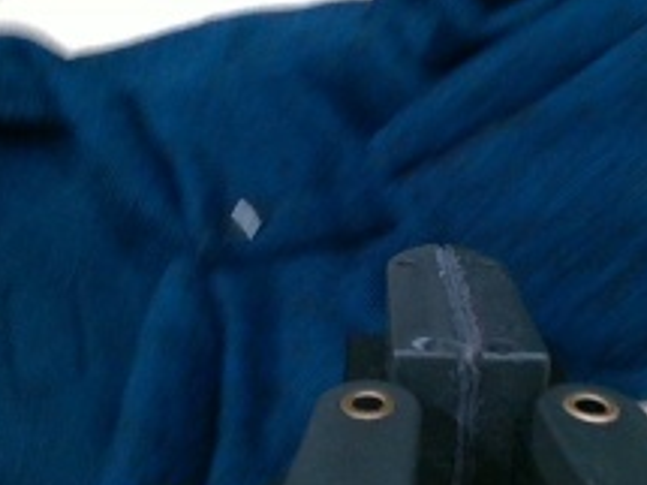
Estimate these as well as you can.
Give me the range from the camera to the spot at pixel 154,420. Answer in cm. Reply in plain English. The depth of the spot at pixel 154,420 is 17.5 cm.
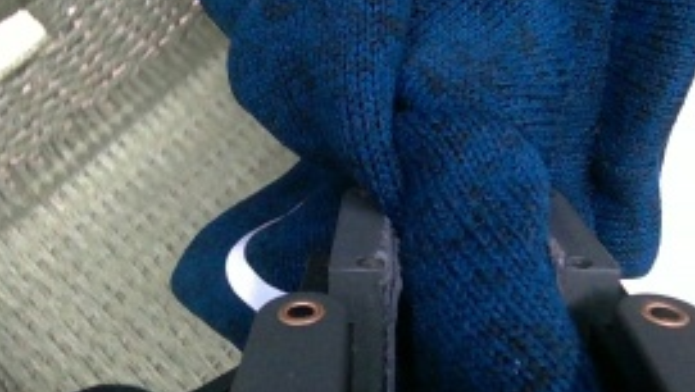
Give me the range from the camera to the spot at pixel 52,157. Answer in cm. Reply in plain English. The depth of the spot at pixel 52,157 is 38.6 cm.
